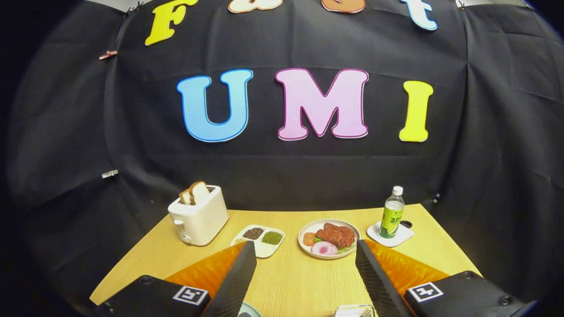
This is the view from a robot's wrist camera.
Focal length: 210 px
Where in the image do you see a white toaster, and how far from the camera (in meters)?
x=198, y=215, 0.604 m

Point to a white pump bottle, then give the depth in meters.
I can't tell, because I don't see any white pump bottle.

Where in the image do you see the wooden table, and how far from the camera (in meters)?
x=302, y=300, 0.379 m

I need to know: is the point at x=266, y=315 over 0.2 m from the camera?
yes

Depth of the green bottle from the viewer, in meters?
0.525 m

